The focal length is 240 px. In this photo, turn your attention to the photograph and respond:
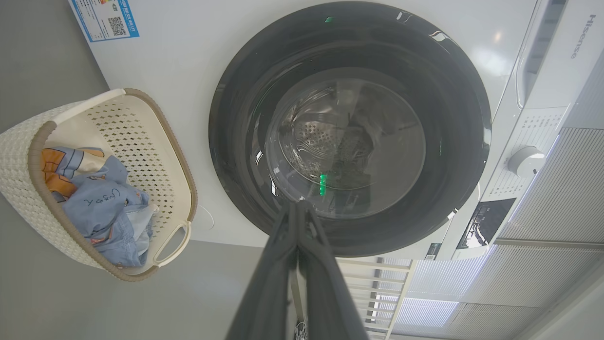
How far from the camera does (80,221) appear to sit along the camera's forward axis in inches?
13.44

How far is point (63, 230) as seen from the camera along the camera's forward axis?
30.5 cm

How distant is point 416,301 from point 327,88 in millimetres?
2696

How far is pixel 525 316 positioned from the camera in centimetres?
226.2

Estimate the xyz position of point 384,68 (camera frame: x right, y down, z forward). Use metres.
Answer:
(0.117, -0.145, 0.336)

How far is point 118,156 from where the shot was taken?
1.559ft

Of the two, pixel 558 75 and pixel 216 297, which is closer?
pixel 558 75

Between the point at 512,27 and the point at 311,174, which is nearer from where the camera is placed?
the point at 512,27

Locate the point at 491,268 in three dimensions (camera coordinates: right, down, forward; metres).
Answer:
(1.572, 0.818, 1.927)

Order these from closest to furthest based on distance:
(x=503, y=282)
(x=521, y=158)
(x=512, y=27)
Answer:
(x=512, y=27) < (x=521, y=158) < (x=503, y=282)

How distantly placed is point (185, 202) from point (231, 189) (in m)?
0.120

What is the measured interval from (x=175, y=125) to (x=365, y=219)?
16.61 inches

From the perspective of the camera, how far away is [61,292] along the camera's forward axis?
37.6 centimetres

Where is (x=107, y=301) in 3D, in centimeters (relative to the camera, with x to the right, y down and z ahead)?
(-38.5, 26.2, 46.1)

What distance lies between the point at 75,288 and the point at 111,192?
187 mm

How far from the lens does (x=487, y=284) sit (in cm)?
205.2

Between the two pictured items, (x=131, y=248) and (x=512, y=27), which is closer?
(x=512, y=27)

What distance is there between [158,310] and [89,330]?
0.618ft

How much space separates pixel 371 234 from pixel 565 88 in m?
0.391

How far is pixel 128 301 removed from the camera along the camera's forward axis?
51.0 cm

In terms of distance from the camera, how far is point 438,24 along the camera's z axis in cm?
29.5

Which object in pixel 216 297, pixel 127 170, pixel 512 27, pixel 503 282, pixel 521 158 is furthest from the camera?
pixel 503 282

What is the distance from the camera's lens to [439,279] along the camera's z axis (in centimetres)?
211.4
